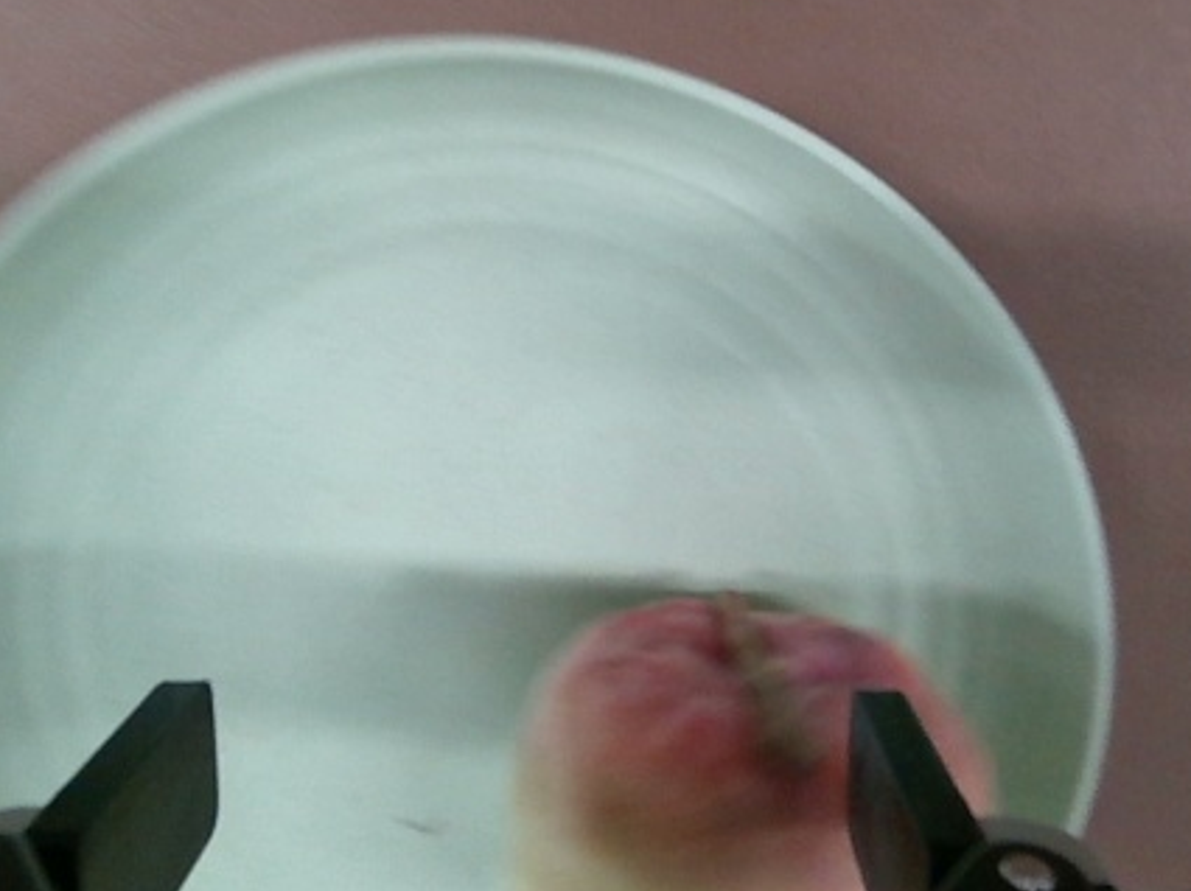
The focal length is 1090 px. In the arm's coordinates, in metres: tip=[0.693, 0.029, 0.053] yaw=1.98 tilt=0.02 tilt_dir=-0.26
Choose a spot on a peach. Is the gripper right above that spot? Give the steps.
Peach: pixel (749, 785)
Where the gripper would land: (557, 591)
Error right in the image ~ 0.032 m
Error up in the image ~ -0.012 m
Image right, in the arm's axes = (cos(yaw), sin(yaw)) = (cos(1.98), sin(1.98)) = (-0.398, 0.917)
Image up, in the arm's axes = (-sin(yaw), cos(yaw)) = (-0.917, -0.398)
Move = error right * image right + error up * image up = 0.032 * (-0.398, 0.917) + (-0.012) * (-0.917, -0.398) = (-0.002, 0.034) m
Target = tip + move = (0.693, 0.029) + (-0.002, 0.034) = (0.691, 0.063) m
Distance to move = sqrt((-0.002)**2 + 0.034**2) = 0.034 m
Lined up (within 0.02 m)? 0.034 >= 0.02, so no
